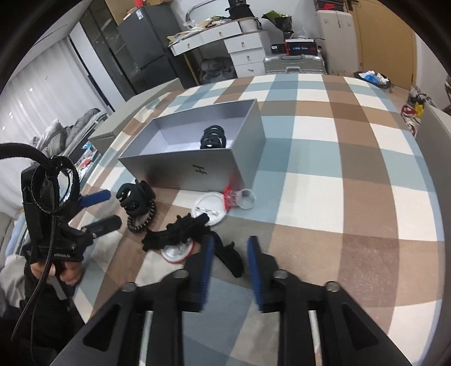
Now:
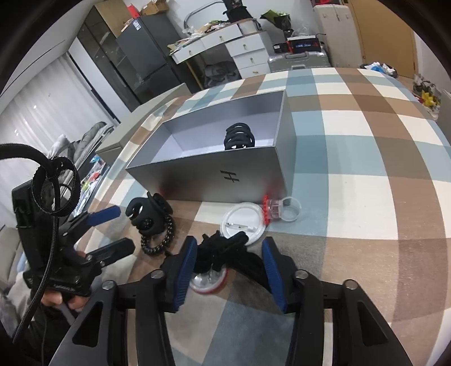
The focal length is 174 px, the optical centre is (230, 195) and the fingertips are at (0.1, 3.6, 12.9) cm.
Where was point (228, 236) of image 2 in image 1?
[195, 216]
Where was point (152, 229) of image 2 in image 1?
[137, 210]
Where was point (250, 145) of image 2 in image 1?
[219, 145]
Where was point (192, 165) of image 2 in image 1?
[173, 159]
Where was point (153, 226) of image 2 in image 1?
[138, 208]
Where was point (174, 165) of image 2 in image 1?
[159, 158]
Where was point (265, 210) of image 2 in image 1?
[226, 198]
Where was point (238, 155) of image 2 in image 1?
[207, 154]
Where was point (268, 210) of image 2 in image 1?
[228, 198]
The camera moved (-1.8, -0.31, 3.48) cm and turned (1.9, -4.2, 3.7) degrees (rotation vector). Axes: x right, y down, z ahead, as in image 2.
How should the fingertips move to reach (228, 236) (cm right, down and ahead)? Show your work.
Same point in image 1: (195, 216)
Lens distortion: too large to triangulate
Depth by eye ≈ 14.3 cm
Right of the camera = (x − centre x) × depth ÷ focal length = (228 − 230) × 14.3 ÷ 174 = -0.2 cm
Down from the camera = (y − centre y) × depth ÷ focal length = (236 − 195) × 14.3 ÷ 174 = 3.4 cm
From the fingertips = (right, down, depth) − fingertips = (-0.2, 3.4, 14.3) − (0.1, 3.6, 12.9) = (-0.3, -0.2, 1.4) cm
Between the fingers? maybe
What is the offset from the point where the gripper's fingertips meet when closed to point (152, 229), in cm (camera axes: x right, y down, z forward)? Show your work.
Same point in image 1: (137, 210)
Lens distortion: too large to triangulate
Depth by eye ≈ 16.5 cm
Right of the camera ≈ -8.0 cm
Down from the camera ≈ 3.5 cm
From the fingertips = (right, down, depth) − fingertips = (-8.0, 3.5, 16.5) − (0.1, 3.6, 12.9) = (-8.1, -0.1, 3.6) cm
Between the fingers? no
